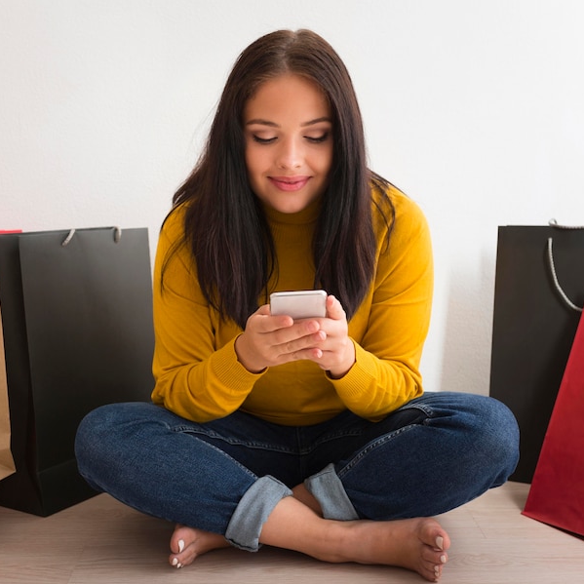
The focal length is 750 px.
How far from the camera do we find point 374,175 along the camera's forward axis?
126 centimetres

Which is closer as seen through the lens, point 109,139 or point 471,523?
point 471,523

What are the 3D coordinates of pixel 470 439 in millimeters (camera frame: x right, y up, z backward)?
(257, -212, -1084)

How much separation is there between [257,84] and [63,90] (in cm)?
66

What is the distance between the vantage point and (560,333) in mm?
1375

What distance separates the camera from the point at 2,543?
1.18 meters

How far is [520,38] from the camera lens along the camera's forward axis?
1.56 metres

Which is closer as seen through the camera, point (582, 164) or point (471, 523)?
point (471, 523)

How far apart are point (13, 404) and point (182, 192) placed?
1.51 ft

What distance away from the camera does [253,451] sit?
4.01 feet

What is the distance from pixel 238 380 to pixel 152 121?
72 cm

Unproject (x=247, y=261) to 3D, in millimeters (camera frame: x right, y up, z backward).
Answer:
(-70, 47, -1179)

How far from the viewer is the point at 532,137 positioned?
159 cm

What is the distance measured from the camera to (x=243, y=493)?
1.08m

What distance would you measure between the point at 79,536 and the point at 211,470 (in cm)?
29

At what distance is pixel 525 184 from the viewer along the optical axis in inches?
63.4

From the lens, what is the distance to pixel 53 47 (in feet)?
5.08

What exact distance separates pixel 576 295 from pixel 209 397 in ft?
2.27

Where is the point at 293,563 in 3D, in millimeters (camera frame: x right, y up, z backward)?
(3, -395, -1099)

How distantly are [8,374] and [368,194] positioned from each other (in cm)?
68

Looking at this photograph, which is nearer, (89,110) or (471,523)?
(471,523)
